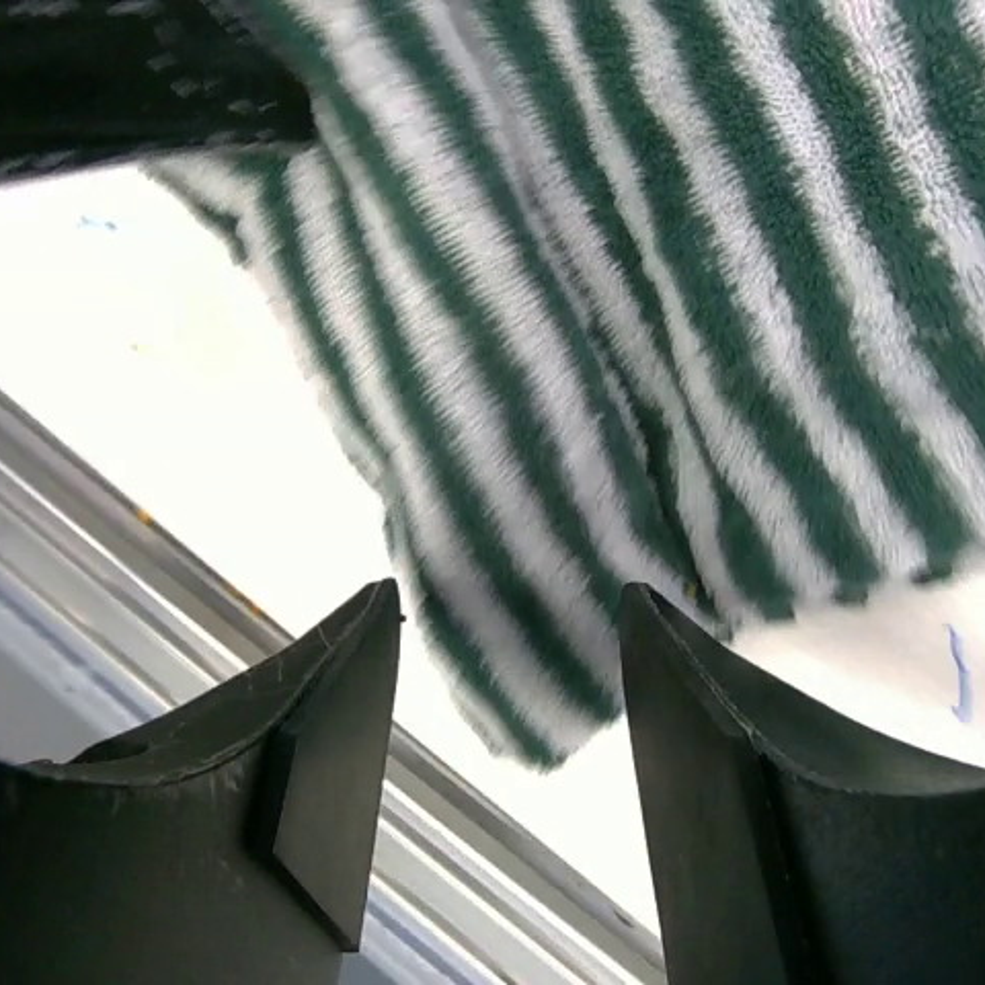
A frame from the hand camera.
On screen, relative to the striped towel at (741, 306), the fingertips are lower.
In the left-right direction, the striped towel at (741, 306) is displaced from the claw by 4.2 centimetres to the right.
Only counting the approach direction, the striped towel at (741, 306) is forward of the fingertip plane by 3.8 centimetres.
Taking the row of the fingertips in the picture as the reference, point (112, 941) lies below it.
